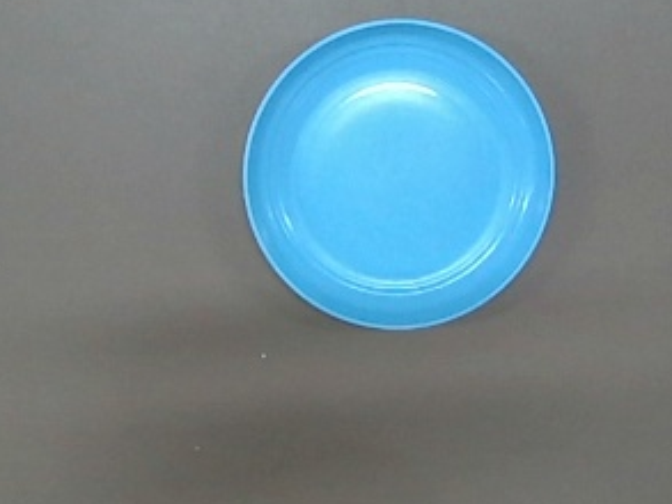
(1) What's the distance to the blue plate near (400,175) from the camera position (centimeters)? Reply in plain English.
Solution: The blue plate near (400,175) lies at roughly 57.9cm from the camera.
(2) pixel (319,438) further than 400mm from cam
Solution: yes
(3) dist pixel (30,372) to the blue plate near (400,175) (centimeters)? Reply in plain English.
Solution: From pixel (30,372) to the blue plate near (400,175) it is 28.4cm.
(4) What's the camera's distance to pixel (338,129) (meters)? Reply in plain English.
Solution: From where the picture was taken, pixel (338,129) is about 0.571m away.
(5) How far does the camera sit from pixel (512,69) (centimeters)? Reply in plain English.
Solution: In camera coordinates, pixel (512,69) has a depth of 54.7cm.
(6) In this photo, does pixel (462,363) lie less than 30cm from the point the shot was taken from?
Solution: no
